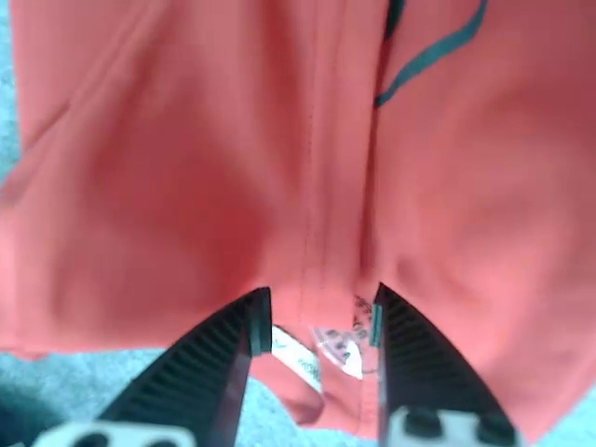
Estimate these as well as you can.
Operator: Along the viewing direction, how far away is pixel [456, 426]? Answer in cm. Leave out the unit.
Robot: 7.4
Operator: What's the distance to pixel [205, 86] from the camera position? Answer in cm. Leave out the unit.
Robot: 12.0
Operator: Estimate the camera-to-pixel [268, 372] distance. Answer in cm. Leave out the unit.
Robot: 16.2
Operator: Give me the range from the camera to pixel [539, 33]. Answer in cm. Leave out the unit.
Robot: 11.0
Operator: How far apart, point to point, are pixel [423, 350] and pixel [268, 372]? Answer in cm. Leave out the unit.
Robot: 8.2
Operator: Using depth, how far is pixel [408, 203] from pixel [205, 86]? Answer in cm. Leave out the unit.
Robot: 6.8
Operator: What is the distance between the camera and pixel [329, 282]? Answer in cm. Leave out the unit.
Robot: 13.1
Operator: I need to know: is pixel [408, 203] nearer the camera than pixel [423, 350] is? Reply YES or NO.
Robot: NO
